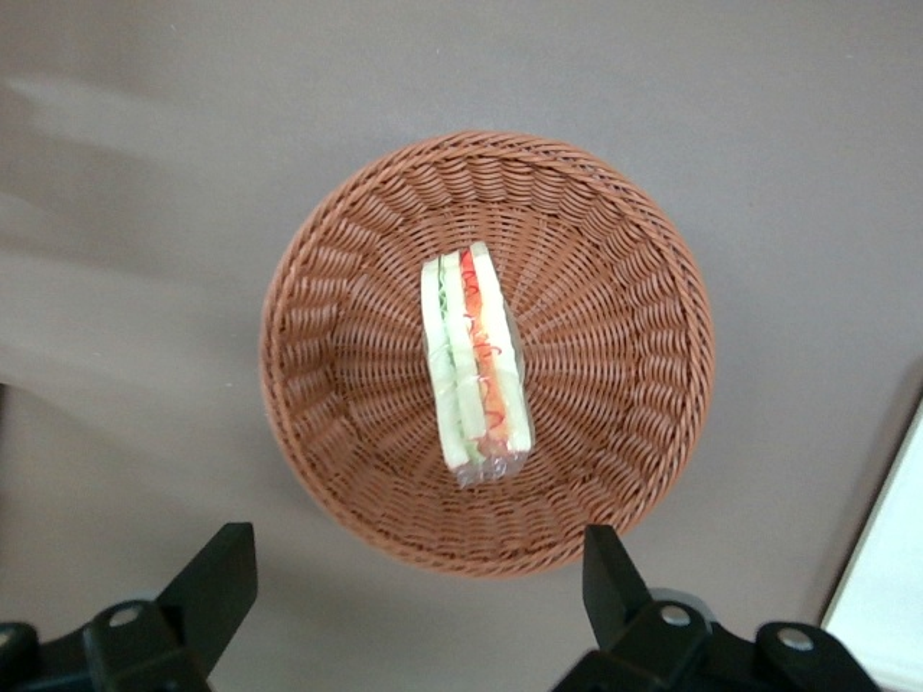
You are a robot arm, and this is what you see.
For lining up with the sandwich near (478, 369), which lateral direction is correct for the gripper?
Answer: right
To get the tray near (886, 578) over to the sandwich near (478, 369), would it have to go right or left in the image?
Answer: left
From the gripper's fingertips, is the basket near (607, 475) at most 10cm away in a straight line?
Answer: No.
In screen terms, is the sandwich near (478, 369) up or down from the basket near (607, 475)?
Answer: up
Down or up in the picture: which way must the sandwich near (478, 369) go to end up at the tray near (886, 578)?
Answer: down
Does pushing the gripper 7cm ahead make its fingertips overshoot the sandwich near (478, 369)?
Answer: No.
